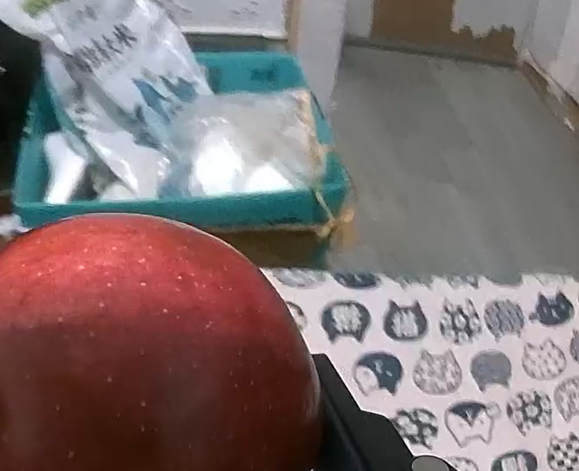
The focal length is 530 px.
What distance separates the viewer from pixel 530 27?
162.6cm

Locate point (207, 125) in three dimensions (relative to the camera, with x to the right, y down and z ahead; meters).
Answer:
(-0.085, -0.116, 0.549)

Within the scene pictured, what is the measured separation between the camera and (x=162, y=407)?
0.222 ft

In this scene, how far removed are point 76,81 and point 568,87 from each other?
1.60 m

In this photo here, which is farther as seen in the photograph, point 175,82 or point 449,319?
point 175,82

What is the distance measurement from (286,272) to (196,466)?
35.8cm

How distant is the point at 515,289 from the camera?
1.468 ft

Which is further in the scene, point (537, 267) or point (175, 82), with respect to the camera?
point (537, 267)

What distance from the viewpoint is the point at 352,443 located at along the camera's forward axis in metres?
0.09

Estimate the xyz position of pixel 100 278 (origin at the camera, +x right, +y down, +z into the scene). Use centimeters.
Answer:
(-2.7, 0.6, 7.3)

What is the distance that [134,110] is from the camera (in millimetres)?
528

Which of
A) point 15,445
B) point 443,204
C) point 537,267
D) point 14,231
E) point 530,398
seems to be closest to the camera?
point 15,445

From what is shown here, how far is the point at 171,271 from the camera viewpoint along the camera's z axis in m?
0.08

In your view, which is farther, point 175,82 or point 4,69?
point 175,82

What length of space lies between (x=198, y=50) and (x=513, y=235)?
2.579ft

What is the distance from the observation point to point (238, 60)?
0.70m

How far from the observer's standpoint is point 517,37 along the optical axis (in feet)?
5.46

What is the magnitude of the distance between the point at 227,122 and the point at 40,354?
502 millimetres

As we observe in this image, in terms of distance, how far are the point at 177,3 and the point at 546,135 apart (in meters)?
1.21

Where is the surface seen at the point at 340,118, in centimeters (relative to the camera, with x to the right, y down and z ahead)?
(13.5, -28.9, 131.6)

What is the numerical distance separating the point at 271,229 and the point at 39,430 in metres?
0.50

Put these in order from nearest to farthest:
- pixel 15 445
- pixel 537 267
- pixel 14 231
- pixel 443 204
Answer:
pixel 15 445 → pixel 14 231 → pixel 537 267 → pixel 443 204

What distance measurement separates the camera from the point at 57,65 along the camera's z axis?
1.604ft
